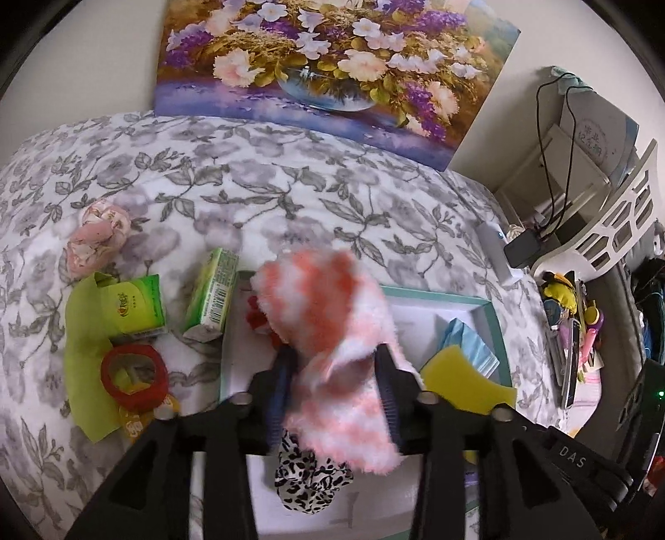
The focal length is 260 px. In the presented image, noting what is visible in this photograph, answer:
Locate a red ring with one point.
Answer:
(133, 376)

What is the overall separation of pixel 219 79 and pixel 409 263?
417 mm

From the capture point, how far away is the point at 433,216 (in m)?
0.366

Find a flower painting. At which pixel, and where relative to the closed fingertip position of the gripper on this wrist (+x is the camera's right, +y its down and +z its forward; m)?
[333, 67], offset (0.003, -0.382, 0.165)

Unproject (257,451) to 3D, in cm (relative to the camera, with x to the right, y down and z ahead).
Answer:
(-2.3, 5.1, 6.4)

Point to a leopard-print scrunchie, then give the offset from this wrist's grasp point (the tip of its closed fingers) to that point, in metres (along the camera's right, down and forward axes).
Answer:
[310, 478], offset (-0.013, 0.086, -0.004)

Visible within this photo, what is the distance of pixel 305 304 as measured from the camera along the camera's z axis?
126mm

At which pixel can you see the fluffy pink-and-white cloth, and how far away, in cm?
(333,345), 11.0 cm

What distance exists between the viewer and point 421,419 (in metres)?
0.071

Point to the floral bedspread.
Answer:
(291, 187)

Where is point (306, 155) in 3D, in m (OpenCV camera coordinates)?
(-0.038, -0.193, 0.342)

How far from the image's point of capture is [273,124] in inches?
14.32

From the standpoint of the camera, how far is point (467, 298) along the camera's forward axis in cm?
26.3

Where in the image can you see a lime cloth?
(83, 374)

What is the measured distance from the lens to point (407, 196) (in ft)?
1.194

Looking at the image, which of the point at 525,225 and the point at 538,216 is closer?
the point at 525,225

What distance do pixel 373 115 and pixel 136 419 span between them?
0.510 metres

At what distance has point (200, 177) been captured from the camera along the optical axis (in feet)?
0.828

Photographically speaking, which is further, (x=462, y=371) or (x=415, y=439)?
(x=462, y=371)

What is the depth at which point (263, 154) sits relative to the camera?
0.317 metres

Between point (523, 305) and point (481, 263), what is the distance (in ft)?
0.394

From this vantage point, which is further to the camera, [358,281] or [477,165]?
[477,165]

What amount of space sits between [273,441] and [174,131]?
1.435 feet
